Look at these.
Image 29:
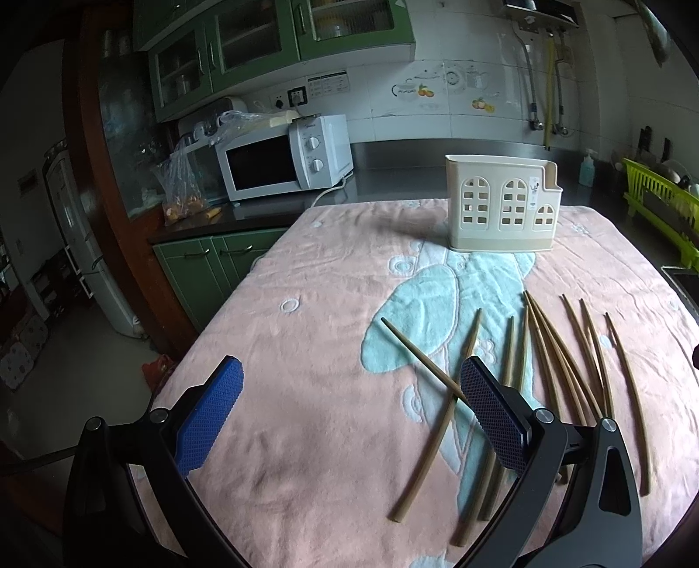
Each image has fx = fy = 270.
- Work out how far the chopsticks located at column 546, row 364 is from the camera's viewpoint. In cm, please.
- 20.4 cm
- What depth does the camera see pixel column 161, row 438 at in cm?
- 5.2 cm
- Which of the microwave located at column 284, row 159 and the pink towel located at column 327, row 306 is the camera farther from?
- the microwave
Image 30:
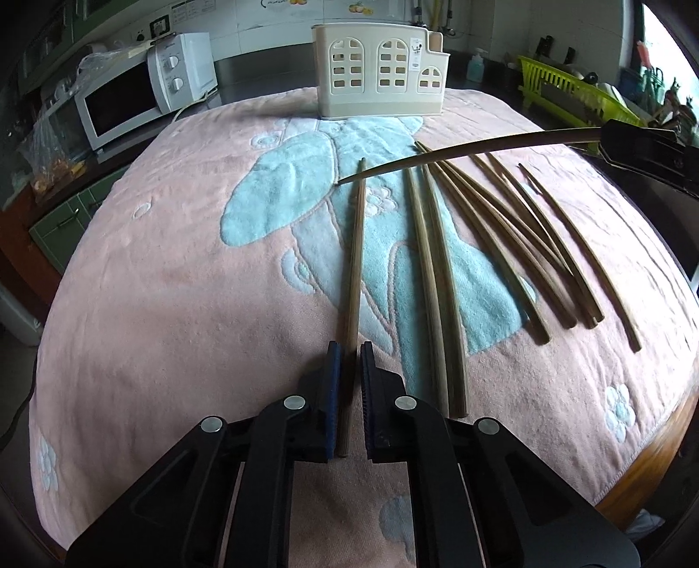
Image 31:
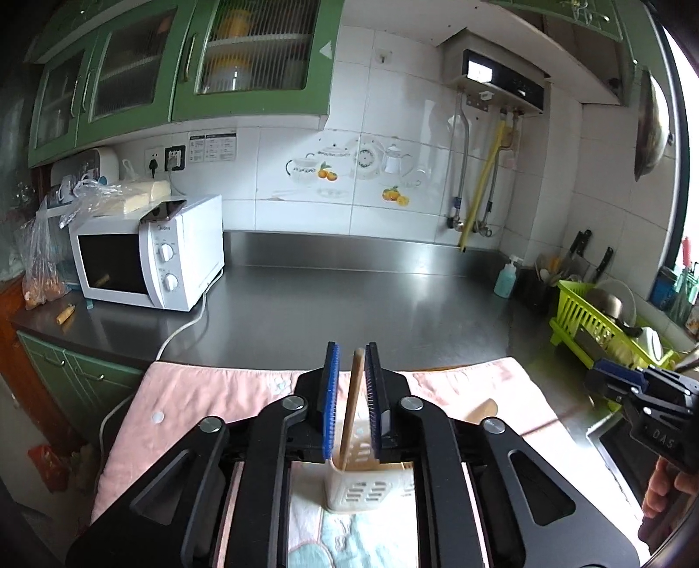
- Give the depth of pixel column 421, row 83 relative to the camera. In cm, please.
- 71.8 cm
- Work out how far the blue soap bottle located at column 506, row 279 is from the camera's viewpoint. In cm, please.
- 89.1 cm
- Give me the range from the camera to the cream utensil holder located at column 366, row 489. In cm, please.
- 20.4 cm
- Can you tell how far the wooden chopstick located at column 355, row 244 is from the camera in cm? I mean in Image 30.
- 17.1 cm
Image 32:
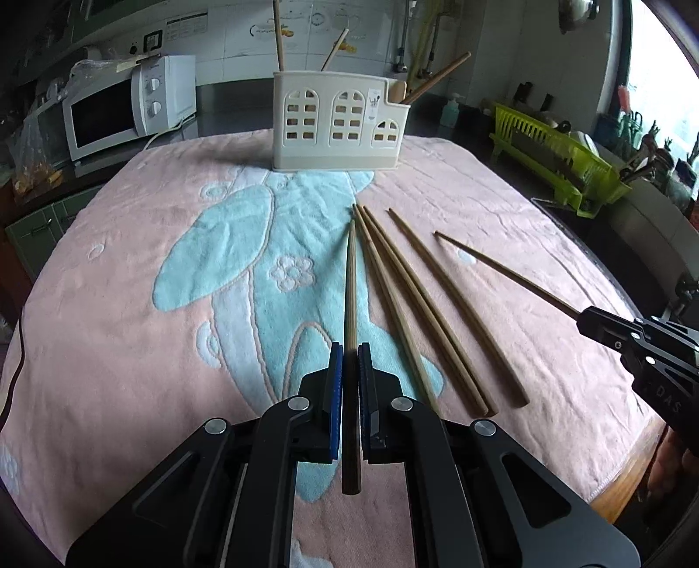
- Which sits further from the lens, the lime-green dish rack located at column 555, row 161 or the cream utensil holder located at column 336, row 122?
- the lime-green dish rack
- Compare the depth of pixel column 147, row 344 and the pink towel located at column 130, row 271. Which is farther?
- the pink towel located at column 130, row 271
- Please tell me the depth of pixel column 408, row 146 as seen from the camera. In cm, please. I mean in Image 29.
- 101.4 cm
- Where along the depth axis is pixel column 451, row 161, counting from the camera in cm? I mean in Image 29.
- 33.3 cm
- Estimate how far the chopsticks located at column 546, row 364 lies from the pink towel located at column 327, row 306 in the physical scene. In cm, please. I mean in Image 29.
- 26.1 cm
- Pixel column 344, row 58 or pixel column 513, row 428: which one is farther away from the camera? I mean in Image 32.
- pixel column 344, row 58
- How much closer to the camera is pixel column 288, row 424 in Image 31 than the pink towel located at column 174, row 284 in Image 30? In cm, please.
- 8.4 cm
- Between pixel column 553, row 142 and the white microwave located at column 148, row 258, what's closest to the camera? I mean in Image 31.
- the white microwave located at column 148, row 258
